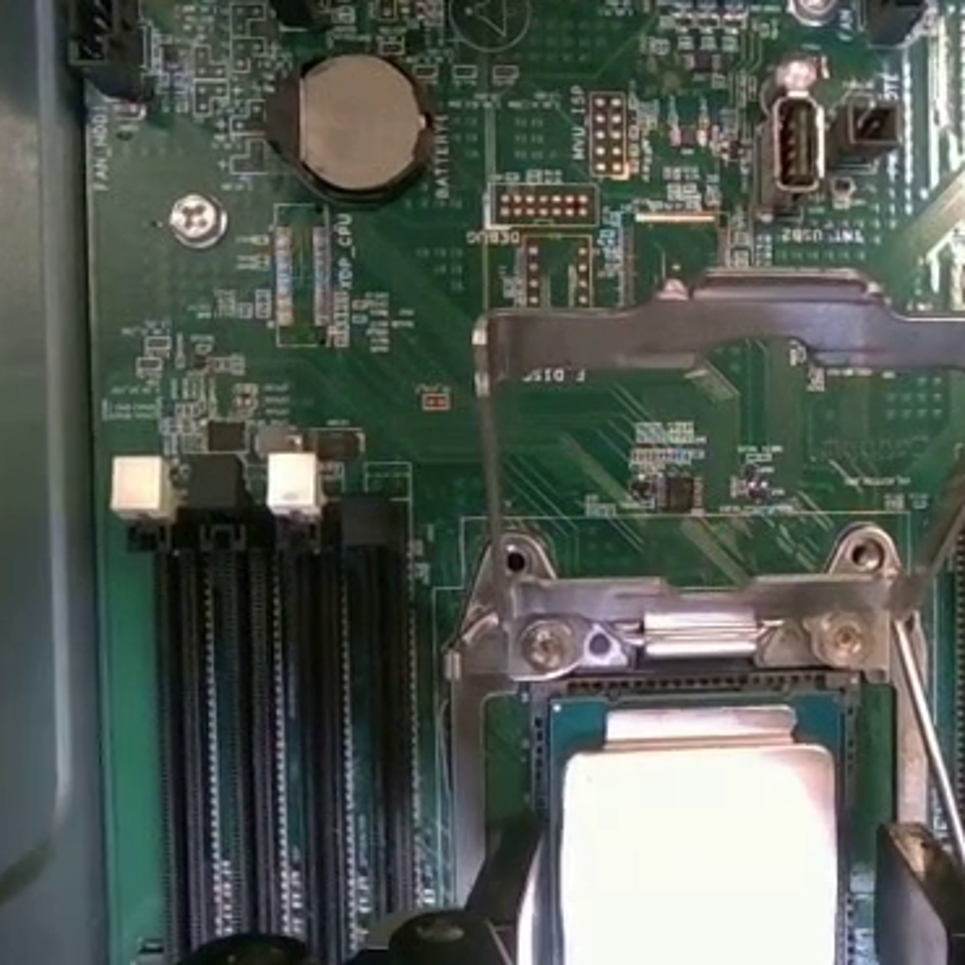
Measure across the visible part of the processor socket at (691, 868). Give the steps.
Actual size ≈ 4.3 cm
Endpoints: (559, 874), (838, 863)
Apparent size = √((838 - 559)² + (874 - 863)²) = 279 px
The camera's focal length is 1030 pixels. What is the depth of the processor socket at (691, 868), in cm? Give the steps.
Distance from the camera = focal length × actual size / apparent size = 1030 × 4.3 / 279 = 15.9 cm
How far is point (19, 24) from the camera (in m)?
0.139
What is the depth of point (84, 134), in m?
0.153
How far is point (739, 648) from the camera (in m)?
0.158
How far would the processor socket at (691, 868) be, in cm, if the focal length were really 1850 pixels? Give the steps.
Distance from the camera = focal length × actual size / apparent size = 1850 × 4.3 / 279 = 28.5 cm
